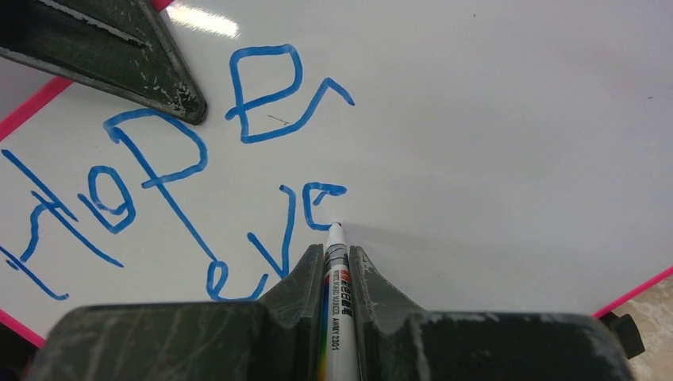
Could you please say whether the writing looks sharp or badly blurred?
Fairly sharp and readable.

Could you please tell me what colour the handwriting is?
The handwriting is blue.

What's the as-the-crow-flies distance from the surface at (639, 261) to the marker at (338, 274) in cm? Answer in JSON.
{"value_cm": 20.0}

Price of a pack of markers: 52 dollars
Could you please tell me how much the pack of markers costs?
52 dollars.

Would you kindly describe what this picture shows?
A dark gripper holds a marker against a white surface with handwritten letters on it, and a worn dark object sits in the upper left corner.

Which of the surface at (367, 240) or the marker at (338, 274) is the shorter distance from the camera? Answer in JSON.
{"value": "marker at (338, 274)"}

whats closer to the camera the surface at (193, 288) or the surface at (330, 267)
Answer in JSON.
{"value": "surface at (330, 267)"}

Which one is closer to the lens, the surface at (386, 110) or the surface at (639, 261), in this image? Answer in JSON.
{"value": "surface at (386, 110)"}

